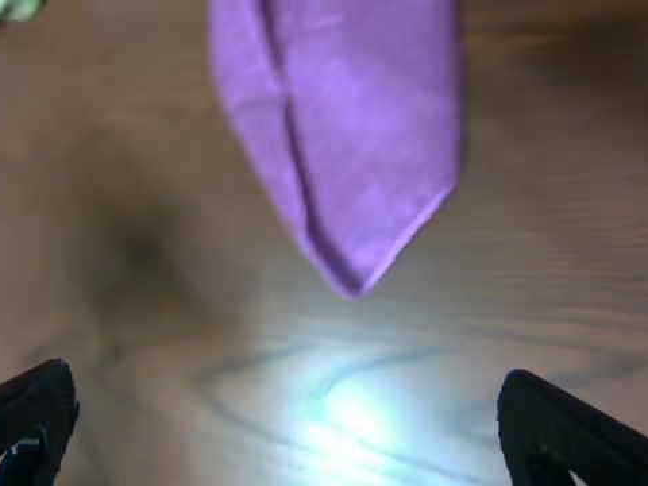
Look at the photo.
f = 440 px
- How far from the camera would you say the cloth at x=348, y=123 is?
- Roughly 29.3 centimeters
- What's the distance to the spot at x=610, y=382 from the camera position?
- Roughly 25.2 centimeters
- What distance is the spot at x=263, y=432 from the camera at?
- Roughly 32.2 centimeters
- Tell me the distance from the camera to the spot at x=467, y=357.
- Roughly 27.6 centimeters
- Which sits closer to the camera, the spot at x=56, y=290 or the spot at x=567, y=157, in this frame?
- The spot at x=567, y=157
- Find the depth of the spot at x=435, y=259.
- Roughly 28.2 centimeters
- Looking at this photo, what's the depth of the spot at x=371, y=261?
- Roughly 29.0 centimeters
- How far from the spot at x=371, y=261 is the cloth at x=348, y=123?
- Roughly 9.2 centimeters
